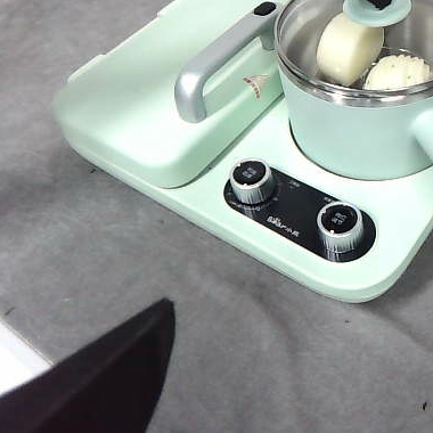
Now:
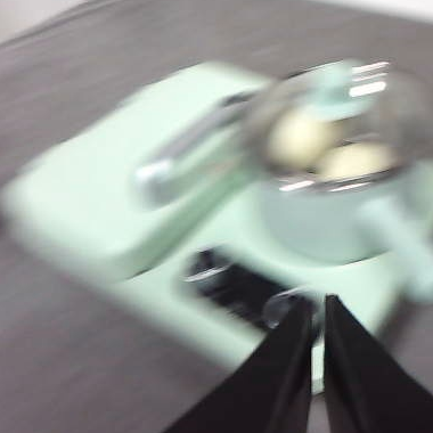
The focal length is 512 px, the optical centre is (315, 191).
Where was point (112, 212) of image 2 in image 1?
[152, 125]
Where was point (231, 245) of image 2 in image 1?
[271, 160]
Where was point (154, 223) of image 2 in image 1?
[194, 136]
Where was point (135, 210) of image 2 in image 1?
[174, 122]
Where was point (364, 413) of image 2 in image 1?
on the gripper
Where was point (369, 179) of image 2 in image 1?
[416, 89]
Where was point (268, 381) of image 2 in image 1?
on the gripper
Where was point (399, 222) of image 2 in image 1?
out of view
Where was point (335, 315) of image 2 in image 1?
on the gripper
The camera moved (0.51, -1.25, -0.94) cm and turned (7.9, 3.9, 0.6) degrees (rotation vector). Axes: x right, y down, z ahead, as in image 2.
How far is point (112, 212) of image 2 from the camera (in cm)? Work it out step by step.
In image 1: (152, 125)
Lens distortion: small
Corrected for the turn = (152, 125) rotated by (-7.9, -3.9, -0.6) degrees = (114, 197)
Parallax in y = 197 - 212 = -15 px
Pixels from centre = 197 - 191 = 6 px
Depth = (focal length * move down - pixels from centre * move ahead) / parallax = (512 * (-1.25) - 6 * (-0.94)) / (-15) = (-640 - (-5.64)) / (-15) = -634.36 / (-15) = 42.3 cm
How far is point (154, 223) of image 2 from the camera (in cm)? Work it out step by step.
In image 1: (194, 136)
Lens distortion: small
Corrected for the turn = (194, 136) rotated by (-7.9, -3.9, -0.6) degrees = (157, 208)
Parallax in y = 208 - 223 = -15 px
Pixels from centre = 208 - 191 = 17 px
Depth = (focal length * move down - pixels from centre * move ahead) / parallax = (512 * (-1.25) - 17 * (-0.94)) / (-15) = (-640 - (-15.98)) / (-15) = -624.02 / (-15) = 41.6 cm
